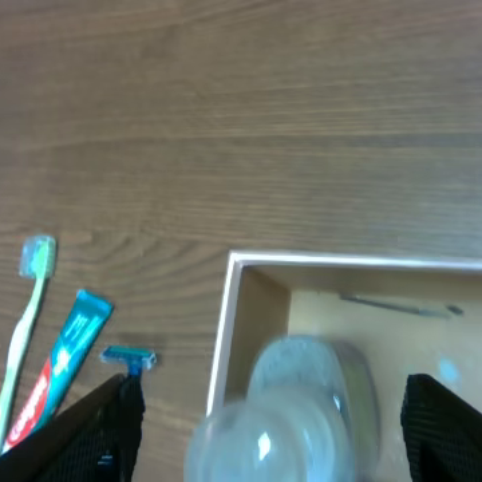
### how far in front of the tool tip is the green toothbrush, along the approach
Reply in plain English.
26.7 centimetres or so.

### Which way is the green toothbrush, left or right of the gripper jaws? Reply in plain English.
Left, judging by the image.

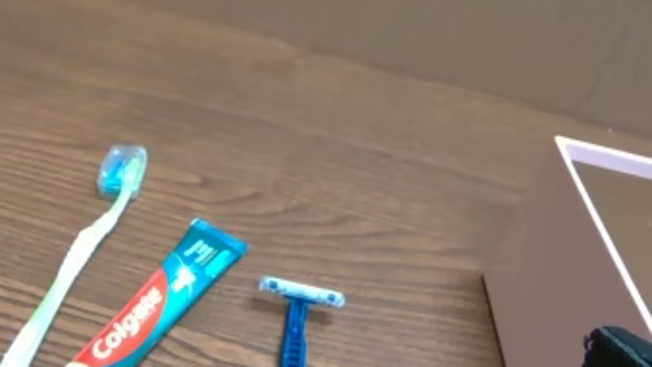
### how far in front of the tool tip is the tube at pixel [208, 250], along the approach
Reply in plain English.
20.3 centimetres or so.

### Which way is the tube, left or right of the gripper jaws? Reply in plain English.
Left, judging by the image.

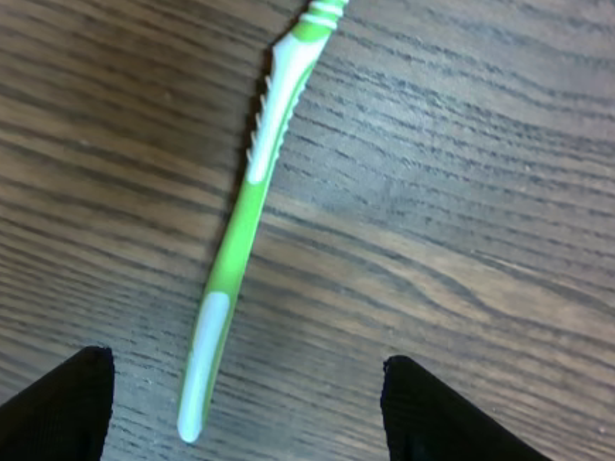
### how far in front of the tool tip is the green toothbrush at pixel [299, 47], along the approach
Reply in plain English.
5.3 centimetres or so.

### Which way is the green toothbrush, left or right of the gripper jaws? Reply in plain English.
Right, judging by the image.

